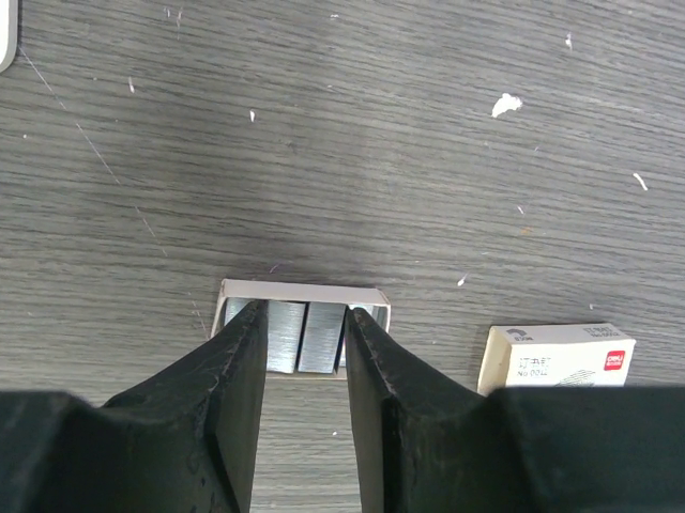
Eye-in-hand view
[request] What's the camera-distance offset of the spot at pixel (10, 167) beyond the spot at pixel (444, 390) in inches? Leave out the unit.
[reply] 1.7
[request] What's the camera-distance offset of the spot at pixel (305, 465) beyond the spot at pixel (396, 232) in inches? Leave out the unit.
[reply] 1.0
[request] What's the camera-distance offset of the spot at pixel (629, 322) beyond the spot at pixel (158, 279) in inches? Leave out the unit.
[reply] 2.1
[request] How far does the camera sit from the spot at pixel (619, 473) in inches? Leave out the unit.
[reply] 1.2
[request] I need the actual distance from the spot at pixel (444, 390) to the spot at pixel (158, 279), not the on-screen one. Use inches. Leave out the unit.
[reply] 4.0
